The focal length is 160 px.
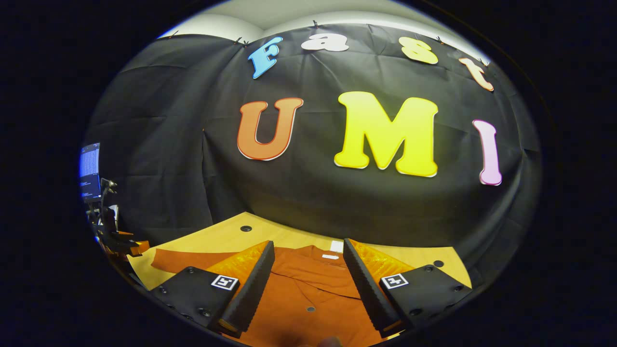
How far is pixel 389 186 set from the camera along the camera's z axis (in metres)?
0.46

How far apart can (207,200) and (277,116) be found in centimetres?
67.0

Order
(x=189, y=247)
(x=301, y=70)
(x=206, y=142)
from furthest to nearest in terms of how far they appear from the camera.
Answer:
1. (x=206, y=142)
2. (x=301, y=70)
3. (x=189, y=247)

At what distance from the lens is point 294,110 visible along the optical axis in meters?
0.55

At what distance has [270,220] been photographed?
73.5cm

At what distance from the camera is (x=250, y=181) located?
661 mm

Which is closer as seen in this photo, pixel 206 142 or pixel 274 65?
pixel 274 65

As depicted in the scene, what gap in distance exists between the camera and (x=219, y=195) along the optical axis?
76.5 cm

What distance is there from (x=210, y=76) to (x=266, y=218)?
102.3cm

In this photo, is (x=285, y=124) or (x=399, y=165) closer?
(x=399, y=165)

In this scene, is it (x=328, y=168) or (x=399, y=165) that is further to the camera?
(x=328, y=168)

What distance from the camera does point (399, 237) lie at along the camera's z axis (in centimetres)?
49.4

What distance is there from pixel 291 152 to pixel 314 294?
1.737ft

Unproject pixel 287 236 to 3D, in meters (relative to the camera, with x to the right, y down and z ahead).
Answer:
(-0.092, 0.284, 0.604)

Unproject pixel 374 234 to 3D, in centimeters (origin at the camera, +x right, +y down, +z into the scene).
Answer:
(25.9, 25.5, 53.3)

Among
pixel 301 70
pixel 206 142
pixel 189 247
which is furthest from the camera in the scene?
pixel 206 142

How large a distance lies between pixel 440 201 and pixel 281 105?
0.74 m

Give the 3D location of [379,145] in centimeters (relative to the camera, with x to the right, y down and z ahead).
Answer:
(22.6, -11.8, 45.4)

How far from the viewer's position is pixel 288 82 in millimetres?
548

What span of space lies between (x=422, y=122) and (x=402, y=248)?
1.860 feet

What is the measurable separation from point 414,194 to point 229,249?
0.68 m

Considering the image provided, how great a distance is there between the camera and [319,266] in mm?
404

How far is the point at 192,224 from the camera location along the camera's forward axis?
0.67 meters
